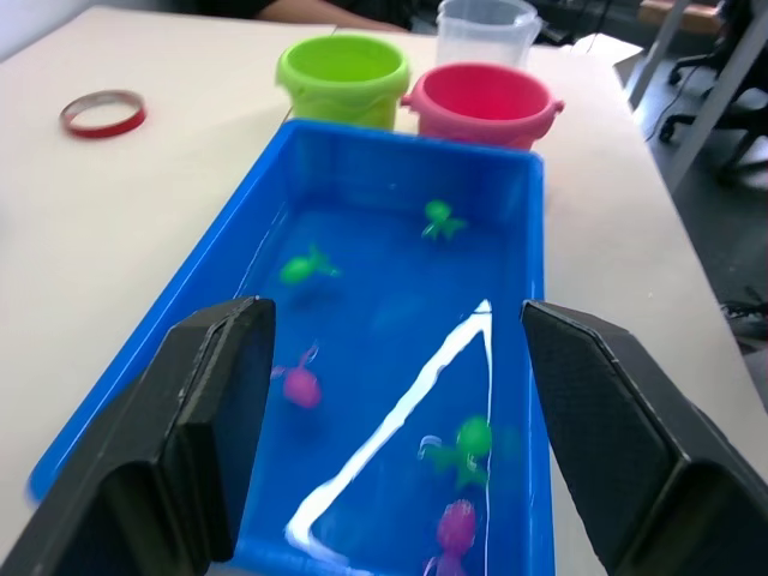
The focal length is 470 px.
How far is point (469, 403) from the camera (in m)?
0.266
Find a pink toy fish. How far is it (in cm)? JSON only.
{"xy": [300, 384], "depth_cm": 26.3}
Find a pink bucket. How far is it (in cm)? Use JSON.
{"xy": [475, 102], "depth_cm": 44.5}
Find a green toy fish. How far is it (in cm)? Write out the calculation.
Position in the image: (438, 210)
Edges: (429, 219), (464, 222)
Apparent span = √((464 − 429)² + (222 − 219)²) = 35 px
Physical span ≈ 2.9 cm
Depth = focal length × physical span / apparent span = 470 × 2.9 / 35 = 38.9 cm
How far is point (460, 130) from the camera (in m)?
0.361
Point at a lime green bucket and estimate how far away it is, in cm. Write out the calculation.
Position in the image: (337, 90)
Edges: (277, 69), (406, 87)
Apparent span = √((406 − 277)² + (87 − 69)²) = 130 px
Physical span ≈ 10.9 cm
Depth = focal length × physical span / apparent span = 470 × 10.9 / 130 = 39.4 cm
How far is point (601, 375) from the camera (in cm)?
6.9
